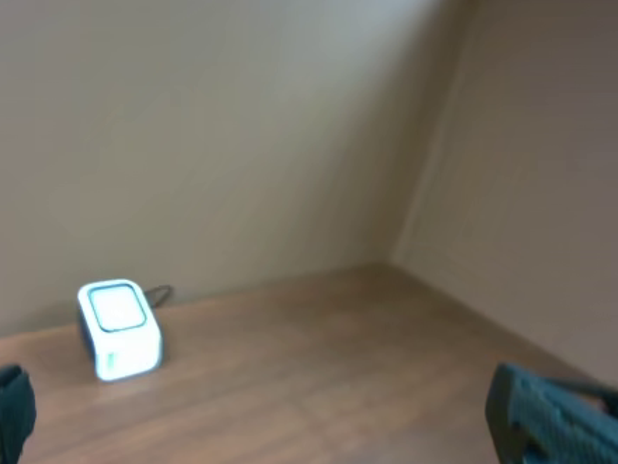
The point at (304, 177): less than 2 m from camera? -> Yes.
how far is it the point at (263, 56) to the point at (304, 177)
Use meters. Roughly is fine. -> 0.25 m.
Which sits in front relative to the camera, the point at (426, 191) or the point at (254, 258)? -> The point at (254, 258).
